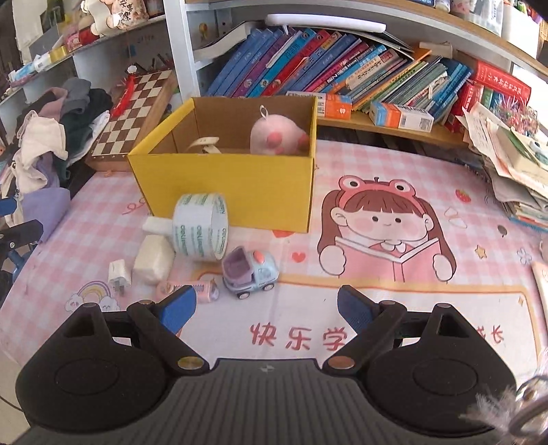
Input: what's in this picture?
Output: A black gripper reaches over a pink checked surface with a cartoon girl print, where a yellow box and several small objects sit in front of a shelf of books.
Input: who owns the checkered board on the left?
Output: can't tell from the photo
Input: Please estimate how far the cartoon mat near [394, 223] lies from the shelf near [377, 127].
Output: around 25.6 centimeters
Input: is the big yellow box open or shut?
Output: open at the top
